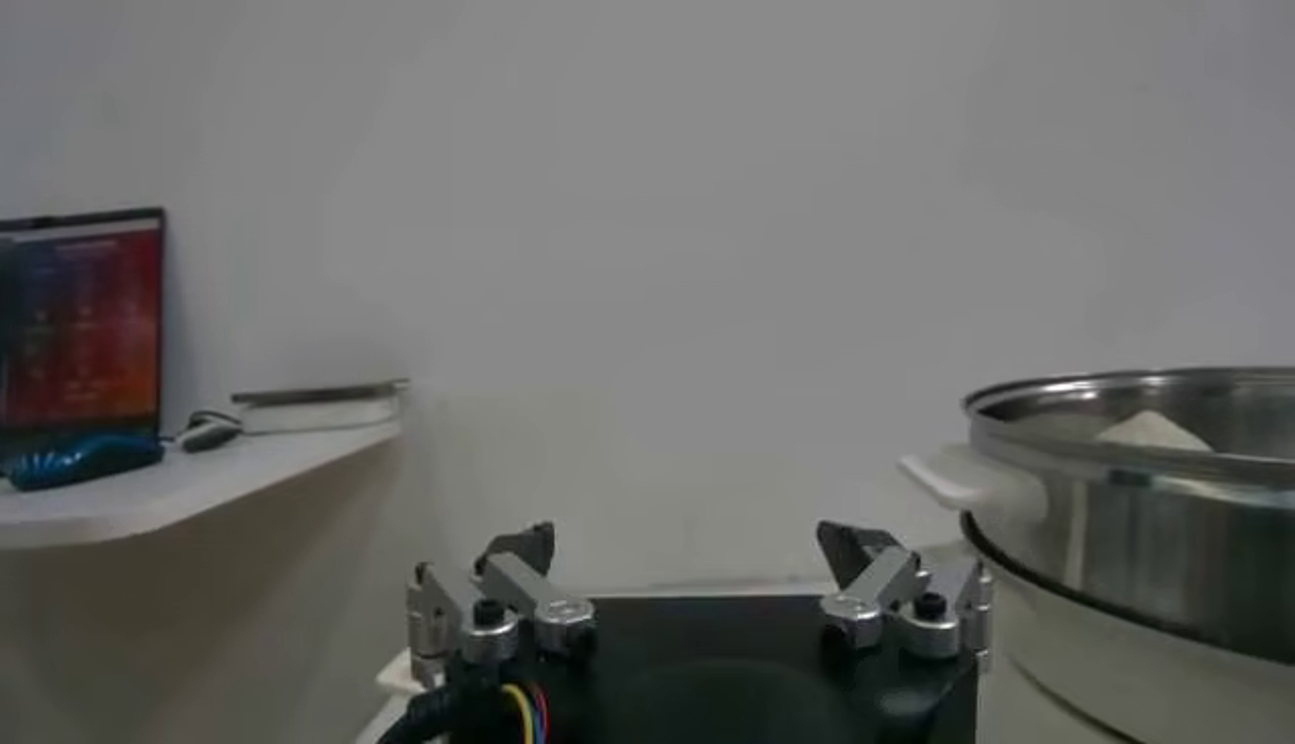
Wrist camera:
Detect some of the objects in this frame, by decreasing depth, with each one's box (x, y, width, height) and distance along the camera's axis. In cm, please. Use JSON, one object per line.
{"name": "laptop", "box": [0, 208, 166, 249], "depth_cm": 68.8}
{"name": "white book", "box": [239, 396, 160, 39], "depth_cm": 64.1}
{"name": "blue computer mouse", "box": [4, 435, 160, 56], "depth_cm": 46.9}
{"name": "silver steamer pot", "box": [900, 368, 395, 297], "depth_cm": 24.0}

